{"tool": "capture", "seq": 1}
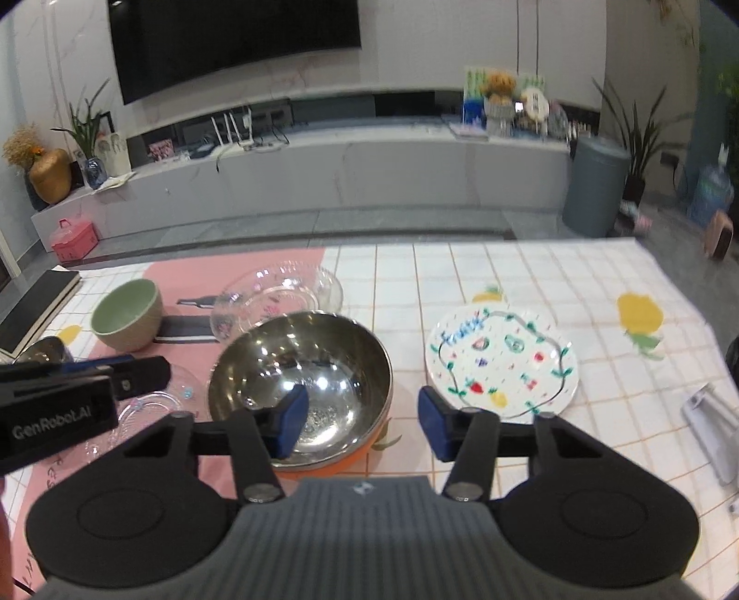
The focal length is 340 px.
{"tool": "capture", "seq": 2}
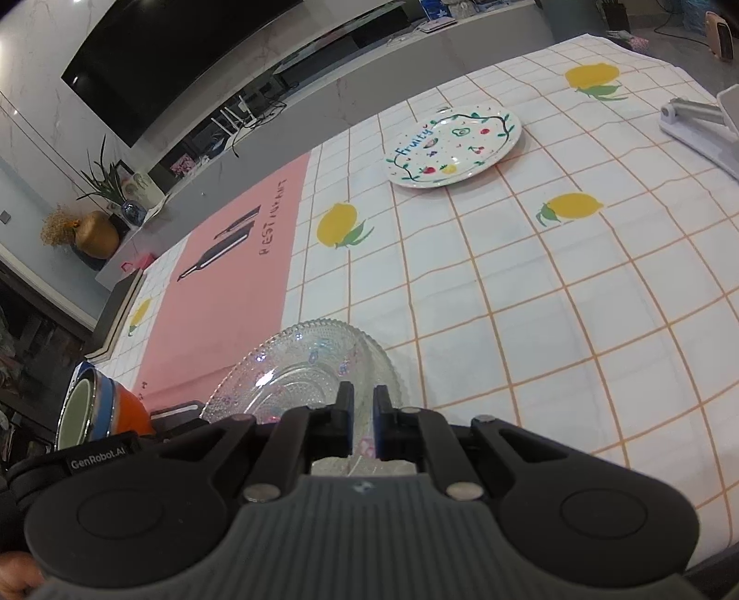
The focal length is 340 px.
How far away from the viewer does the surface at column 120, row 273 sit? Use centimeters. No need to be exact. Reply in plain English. It's 200 cm away.
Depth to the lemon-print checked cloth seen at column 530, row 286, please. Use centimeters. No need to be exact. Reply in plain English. About 19 cm from the camera.
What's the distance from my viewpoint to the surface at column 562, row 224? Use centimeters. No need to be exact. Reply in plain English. It's about 20 cm away.
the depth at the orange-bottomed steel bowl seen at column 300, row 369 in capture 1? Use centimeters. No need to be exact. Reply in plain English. The camera is 25 cm from the orange-bottomed steel bowl seen at column 300, row 369 in capture 1.
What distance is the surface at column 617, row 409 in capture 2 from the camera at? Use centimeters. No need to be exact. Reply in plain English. Looks like 13 cm.
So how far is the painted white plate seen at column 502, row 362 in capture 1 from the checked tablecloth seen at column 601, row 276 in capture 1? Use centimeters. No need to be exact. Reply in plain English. The distance is about 23 cm.
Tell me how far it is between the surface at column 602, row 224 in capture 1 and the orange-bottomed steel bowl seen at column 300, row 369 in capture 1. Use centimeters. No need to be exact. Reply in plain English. My estimate is 143 cm.
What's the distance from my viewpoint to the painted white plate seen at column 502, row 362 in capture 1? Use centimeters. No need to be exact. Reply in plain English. 30 cm.
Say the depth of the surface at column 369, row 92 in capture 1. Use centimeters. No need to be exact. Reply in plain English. About 136 cm.
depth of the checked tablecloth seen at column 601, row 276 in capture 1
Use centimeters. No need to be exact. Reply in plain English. It's roughly 39 cm from the lens.
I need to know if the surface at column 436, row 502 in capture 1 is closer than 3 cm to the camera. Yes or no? No
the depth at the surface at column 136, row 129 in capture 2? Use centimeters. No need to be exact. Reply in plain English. Somewhere near 137 cm.
